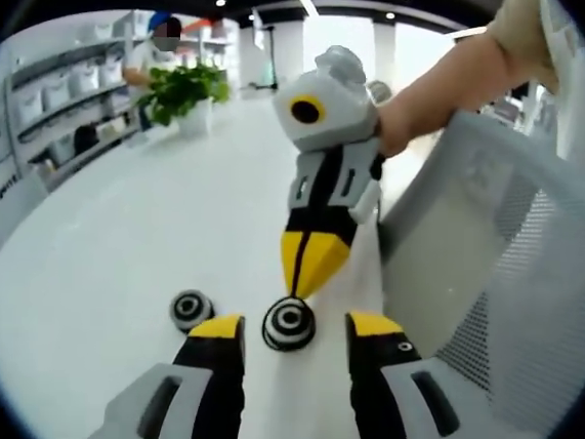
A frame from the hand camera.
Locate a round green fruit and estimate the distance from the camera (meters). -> There isn't a round green fruit in this view.
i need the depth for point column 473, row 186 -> Close to 0.161 m.
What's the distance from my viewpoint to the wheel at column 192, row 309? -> About 0.166 m.
